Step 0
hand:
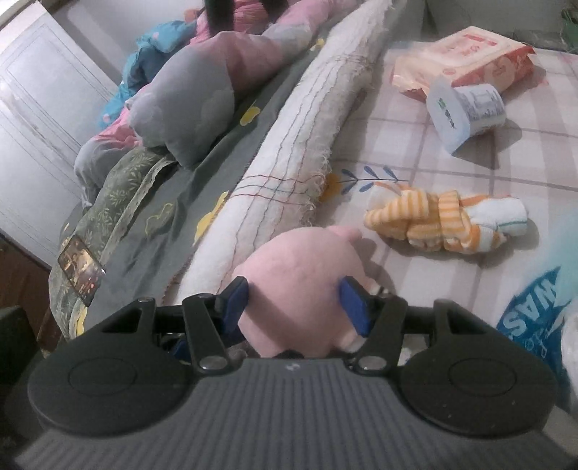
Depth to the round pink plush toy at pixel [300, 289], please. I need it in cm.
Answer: 13.1cm.
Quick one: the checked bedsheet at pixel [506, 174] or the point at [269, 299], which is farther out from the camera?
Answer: The checked bedsheet at pixel [506, 174].
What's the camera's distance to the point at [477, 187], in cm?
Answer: 19.4cm.
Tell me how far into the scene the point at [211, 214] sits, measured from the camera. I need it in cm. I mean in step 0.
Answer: 29.2cm.
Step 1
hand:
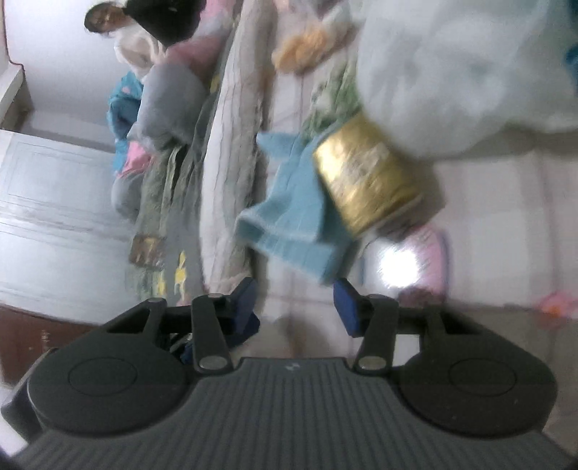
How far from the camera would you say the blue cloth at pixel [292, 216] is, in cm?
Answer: 23.3cm.
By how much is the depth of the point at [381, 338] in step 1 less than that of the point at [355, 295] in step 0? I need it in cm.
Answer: 4.0cm.
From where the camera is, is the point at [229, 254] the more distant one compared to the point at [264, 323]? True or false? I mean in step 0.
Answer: True.
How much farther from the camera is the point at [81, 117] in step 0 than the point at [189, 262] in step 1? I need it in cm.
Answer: 136.3cm.
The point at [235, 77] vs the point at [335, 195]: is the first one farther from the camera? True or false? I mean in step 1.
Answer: True.
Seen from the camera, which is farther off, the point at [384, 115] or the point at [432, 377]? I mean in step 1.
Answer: The point at [384, 115].
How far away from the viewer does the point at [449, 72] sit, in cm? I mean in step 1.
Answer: 10.1cm.
